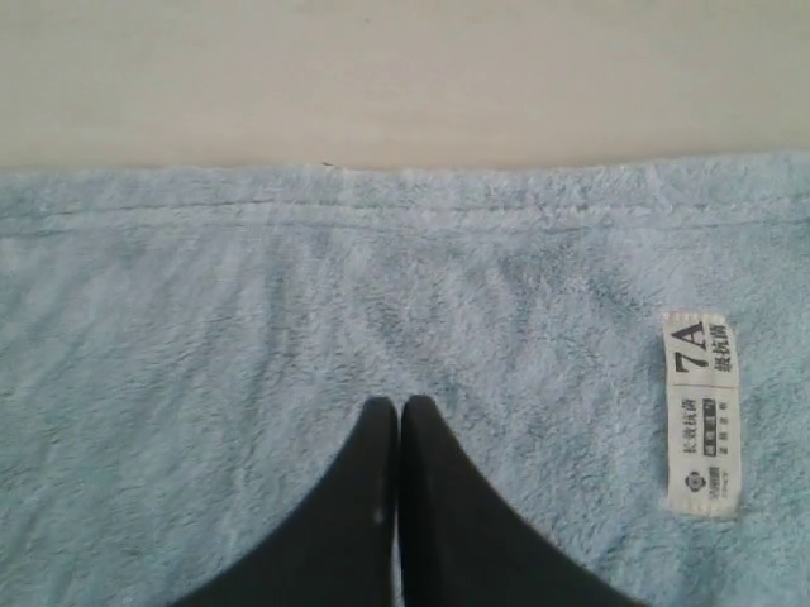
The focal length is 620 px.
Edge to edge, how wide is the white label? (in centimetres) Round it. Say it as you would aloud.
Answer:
Two centimetres
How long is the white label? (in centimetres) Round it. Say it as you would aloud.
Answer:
Six centimetres
